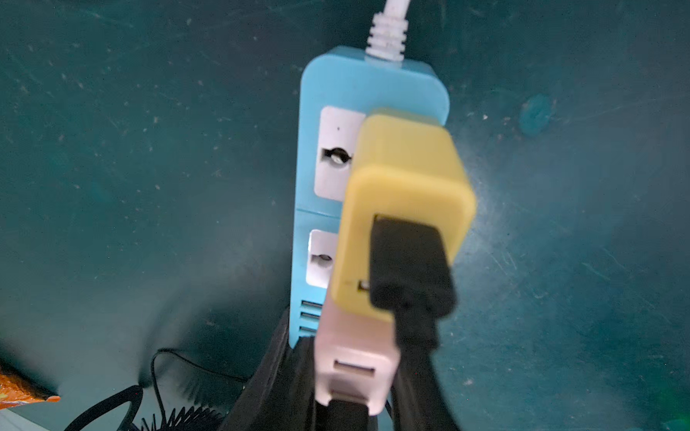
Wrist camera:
Input: I want the depth gap: how far behind the yellow adapter @ (406, 204) is the point at (118, 42)?
Output: around 5.7cm
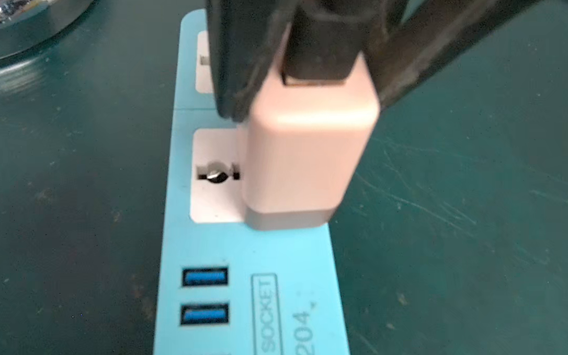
Input: I want the depth gap: how far behind the pink adapter @ (302, 160) is the point at (42, 60)?
Output: around 8.8cm
